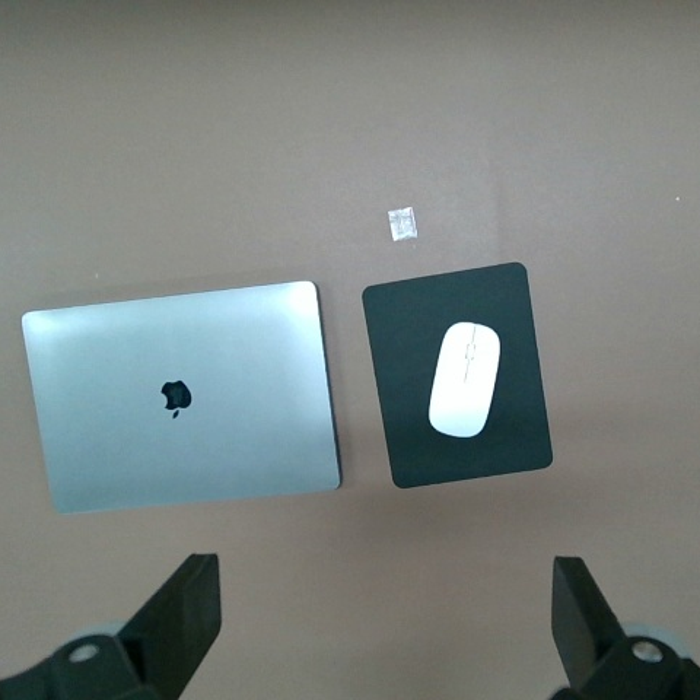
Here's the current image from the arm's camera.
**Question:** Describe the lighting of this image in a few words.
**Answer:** Dim and uneven, darker toward the top.

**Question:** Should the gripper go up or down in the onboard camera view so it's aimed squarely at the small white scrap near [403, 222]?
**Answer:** The answer is up.

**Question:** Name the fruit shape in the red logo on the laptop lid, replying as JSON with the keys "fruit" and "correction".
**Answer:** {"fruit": "apple", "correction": "The logo is black, not red."}

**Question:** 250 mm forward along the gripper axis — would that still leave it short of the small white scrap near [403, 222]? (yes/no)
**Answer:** yes

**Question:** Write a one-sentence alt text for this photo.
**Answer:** A closed silver laptop lies beside a white mouse on a dark mouse pad, with black gripper fingers at the bottom edge.

